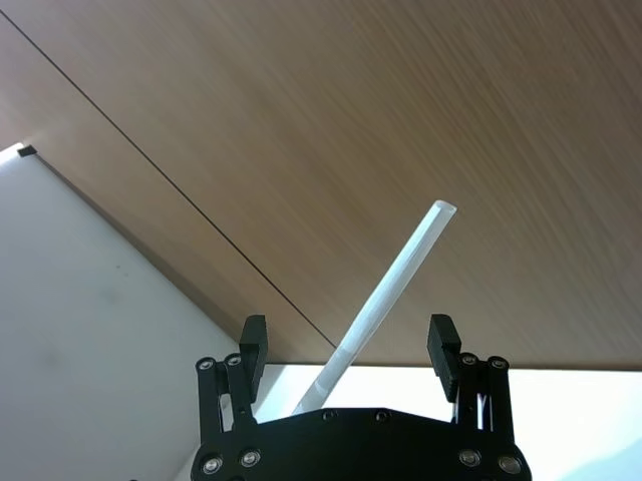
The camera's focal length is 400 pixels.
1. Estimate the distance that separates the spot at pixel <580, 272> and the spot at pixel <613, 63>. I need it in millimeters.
165mm.
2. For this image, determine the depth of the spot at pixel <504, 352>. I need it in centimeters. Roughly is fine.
43cm.
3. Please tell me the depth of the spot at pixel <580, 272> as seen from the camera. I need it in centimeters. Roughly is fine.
31cm.
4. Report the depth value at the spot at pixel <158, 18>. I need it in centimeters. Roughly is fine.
36cm.
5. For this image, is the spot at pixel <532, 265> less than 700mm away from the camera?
Yes.
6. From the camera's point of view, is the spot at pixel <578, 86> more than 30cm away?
No.
